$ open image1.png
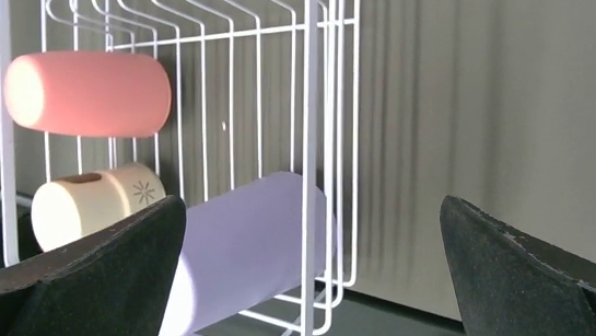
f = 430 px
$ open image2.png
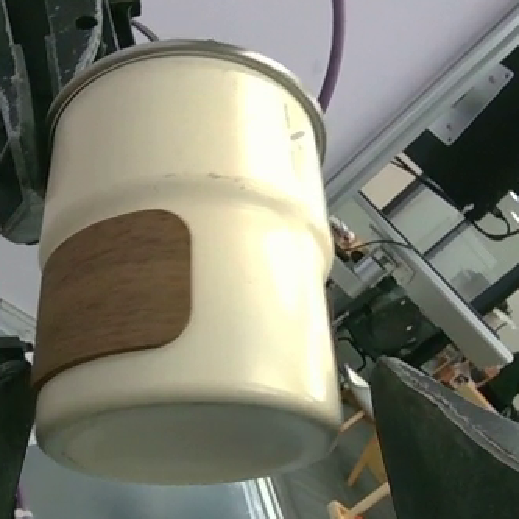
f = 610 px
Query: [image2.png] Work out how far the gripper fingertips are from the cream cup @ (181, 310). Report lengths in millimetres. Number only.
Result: 44
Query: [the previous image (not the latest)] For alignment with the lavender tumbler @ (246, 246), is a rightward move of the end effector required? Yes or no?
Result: No
